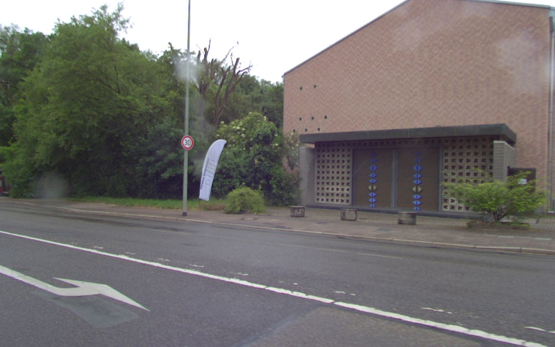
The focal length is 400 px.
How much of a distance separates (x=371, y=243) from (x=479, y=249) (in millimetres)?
2454

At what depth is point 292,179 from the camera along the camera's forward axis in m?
23.1

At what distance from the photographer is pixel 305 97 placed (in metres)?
28.0

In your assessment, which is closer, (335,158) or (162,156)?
(335,158)

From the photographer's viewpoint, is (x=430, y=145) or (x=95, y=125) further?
(x=95, y=125)

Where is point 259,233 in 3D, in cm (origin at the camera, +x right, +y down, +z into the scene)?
(-57, 180, 1251)

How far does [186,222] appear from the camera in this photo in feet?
51.7

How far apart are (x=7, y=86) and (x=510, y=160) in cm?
5259

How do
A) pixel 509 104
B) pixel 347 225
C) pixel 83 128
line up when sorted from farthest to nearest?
pixel 83 128 > pixel 509 104 > pixel 347 225

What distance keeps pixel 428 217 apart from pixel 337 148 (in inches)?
248

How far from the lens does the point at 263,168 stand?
893 inches

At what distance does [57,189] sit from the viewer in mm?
34483

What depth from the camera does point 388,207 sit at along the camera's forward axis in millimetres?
21199

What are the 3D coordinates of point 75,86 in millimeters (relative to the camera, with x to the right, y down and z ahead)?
(-12164, -5084, 23341)

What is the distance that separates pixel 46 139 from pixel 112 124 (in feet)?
20.7

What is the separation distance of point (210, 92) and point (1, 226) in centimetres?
3414

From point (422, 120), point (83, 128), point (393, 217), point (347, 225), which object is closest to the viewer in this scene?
point (347, 225)

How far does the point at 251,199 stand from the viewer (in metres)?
18.6

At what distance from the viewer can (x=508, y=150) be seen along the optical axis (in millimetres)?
18027

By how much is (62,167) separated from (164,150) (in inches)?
567

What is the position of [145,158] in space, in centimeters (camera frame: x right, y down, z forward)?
(-847, -95, 2525)

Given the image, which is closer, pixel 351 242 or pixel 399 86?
pixel 351 242

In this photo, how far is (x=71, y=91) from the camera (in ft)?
82.3
